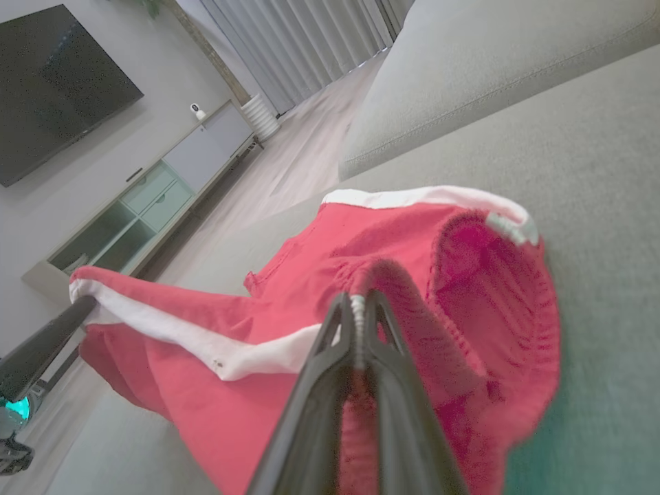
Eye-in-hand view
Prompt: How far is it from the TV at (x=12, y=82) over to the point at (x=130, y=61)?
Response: 93.4 cm

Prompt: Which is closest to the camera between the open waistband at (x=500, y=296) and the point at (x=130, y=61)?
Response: the open waistband at (x=500, y=296)

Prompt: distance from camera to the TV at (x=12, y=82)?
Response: 213.0 cm

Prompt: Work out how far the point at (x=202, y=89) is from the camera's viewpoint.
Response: 335.4 cm

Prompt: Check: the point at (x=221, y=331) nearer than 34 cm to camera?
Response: yes

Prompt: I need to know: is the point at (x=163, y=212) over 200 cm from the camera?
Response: yes

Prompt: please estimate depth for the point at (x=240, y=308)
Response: 21.3 cm

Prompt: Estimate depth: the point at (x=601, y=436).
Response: 11.3 cm

